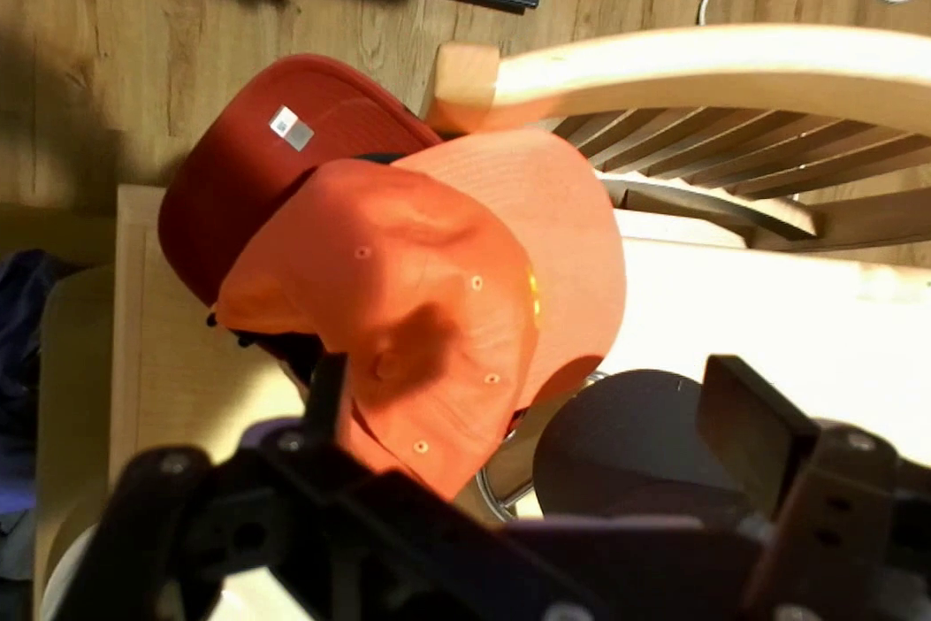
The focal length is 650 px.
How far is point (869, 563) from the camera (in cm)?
8.0
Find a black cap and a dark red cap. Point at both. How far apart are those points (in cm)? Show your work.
Black cap: pixel (626, 426), depth ~ 36.1 cm
Dark red cap: pixel (273, 169), depth ~ 41.8 cm
Difference across the image ~ 25.9 cm
Depth difference = 41.8 - 36.1 = 5.7 cm
Distance = sqrt(difference across the image**2 + depth difference**2) = sqrt(25.9**2 + 5.7**2) = 26.5 cm
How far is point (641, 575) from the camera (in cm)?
8.6
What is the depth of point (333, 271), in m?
0.318
